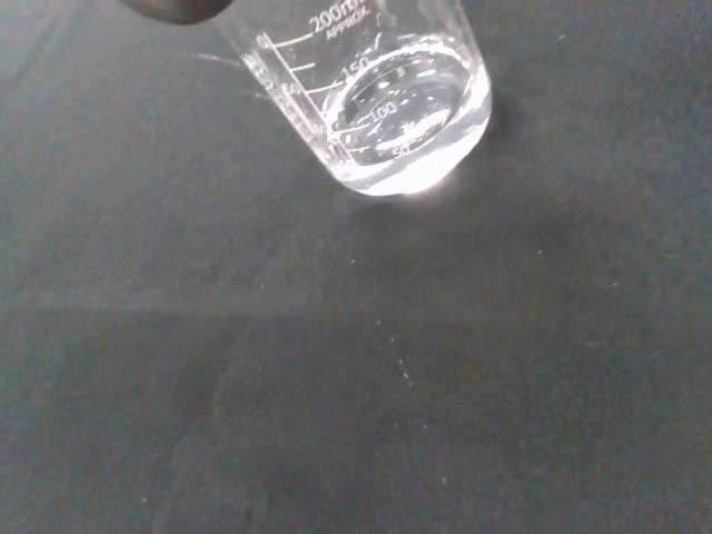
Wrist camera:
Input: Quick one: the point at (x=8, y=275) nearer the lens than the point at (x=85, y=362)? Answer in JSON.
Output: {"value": false}
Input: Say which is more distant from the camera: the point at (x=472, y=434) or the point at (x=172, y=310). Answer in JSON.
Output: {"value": "point at (x=172, y=310)"}
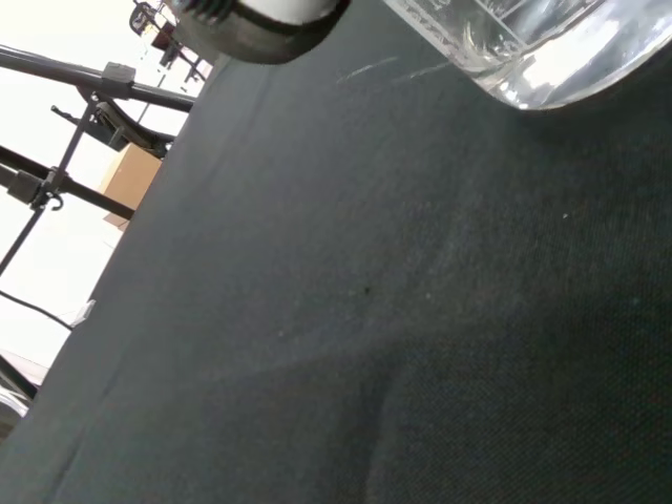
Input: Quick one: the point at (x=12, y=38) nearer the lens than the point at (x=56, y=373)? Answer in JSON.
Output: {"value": false}
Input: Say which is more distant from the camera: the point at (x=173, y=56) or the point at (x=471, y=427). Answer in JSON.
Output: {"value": "point at (x=173, y=56)"}
